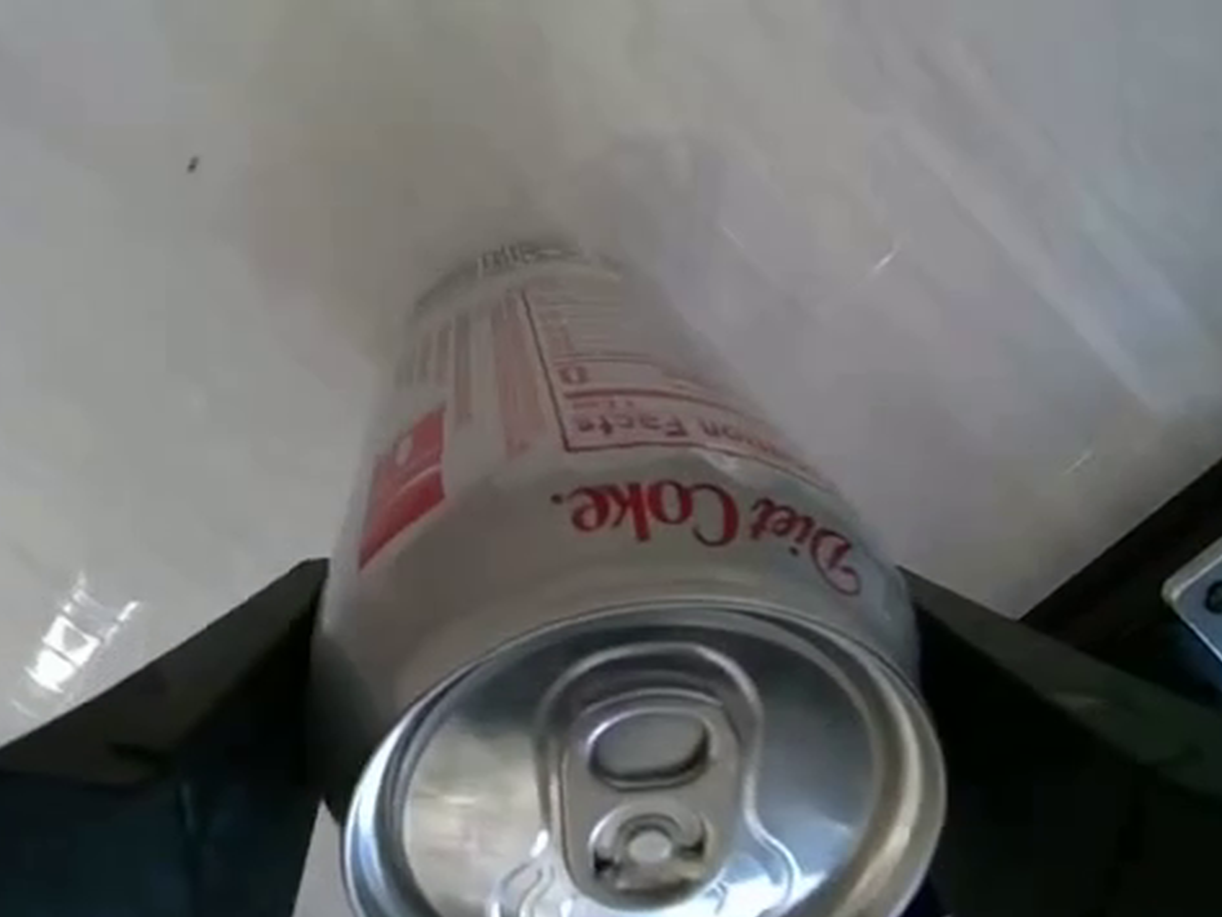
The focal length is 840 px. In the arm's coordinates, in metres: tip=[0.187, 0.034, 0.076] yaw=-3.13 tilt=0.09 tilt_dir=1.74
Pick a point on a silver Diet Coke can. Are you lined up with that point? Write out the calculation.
Silver Diet Coke can: pixel (613, 621)
Where the gripper would land: (614, 601)
Gap right in the image ≈ -0.004 m
Gap up in the image ≈ 0.021 m (as if seen from straight overhead; perspective puts the point's pixel below the landing spot)
Image right, in the arm's axes = (cos(yaw), sin(yaw)) = (cos(-3.13), sin(-3.13)) = (-1.000, -0.012)
Image up, in the arm's axes = (-sin(yaw), cos(yaw)) = (0.012, -1.000)
Move = gap right × image right + gap up × image up = -0.004 × (-1.000, -0.012) + 0.021 × (0.012, -1.000) = (0.004, -0.021) m
Target = tip + move = (0.187, 0.034) + (0.004, -0.021) = (0.191, 0.013) m
Length of the move = √(0.004² + (-0.021)²) = 0.021 m
Lined up (within 0.02 m)? 0.021 ≥ 0.02, so no
